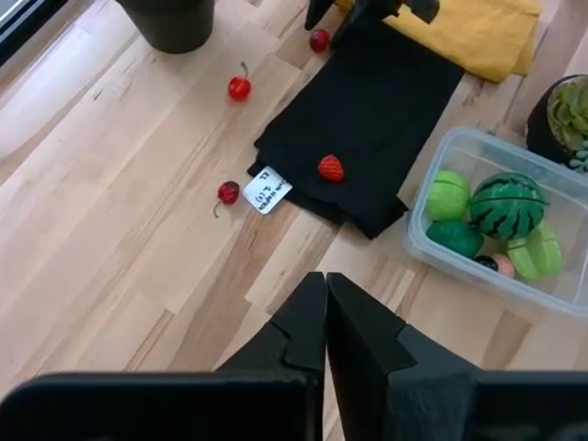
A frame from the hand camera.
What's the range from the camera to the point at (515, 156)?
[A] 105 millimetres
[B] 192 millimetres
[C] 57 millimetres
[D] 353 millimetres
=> [D] 353 millimetres
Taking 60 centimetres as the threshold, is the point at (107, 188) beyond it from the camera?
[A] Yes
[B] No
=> [B] No
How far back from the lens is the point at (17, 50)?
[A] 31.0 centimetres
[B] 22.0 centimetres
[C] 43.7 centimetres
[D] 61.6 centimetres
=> [C] 43.7 centimetres
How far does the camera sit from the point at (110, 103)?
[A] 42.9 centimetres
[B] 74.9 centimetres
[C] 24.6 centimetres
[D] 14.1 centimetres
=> [A] 42.9 centimetres
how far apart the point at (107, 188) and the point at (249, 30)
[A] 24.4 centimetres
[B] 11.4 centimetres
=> [A] 24.4 centimetres
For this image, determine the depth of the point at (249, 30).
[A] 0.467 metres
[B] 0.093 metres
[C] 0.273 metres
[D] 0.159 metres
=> [A] 0.467 metres
